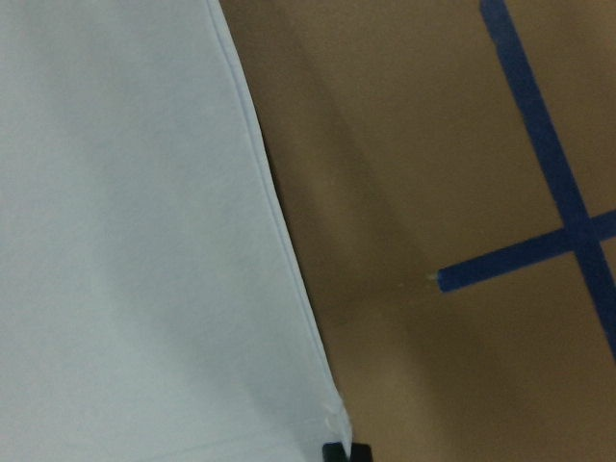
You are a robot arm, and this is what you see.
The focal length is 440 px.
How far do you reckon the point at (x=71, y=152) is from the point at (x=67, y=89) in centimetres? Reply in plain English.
Straight-line distance, the point at (x=71, y=152) to the point at (x=67, y=89): 3.1 centimetres.

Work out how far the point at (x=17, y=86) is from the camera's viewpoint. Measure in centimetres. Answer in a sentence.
Relative to the camera, the point at (x=17, y=86) sits at a depth of 22.2 centimetres.

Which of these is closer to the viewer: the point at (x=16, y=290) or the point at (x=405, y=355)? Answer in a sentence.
In the depth comparison of the point at (x=16, y=290) and the point at (x=405, y=355), the closer one is the point at (x=405, y=355).

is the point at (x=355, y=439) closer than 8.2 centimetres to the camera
No

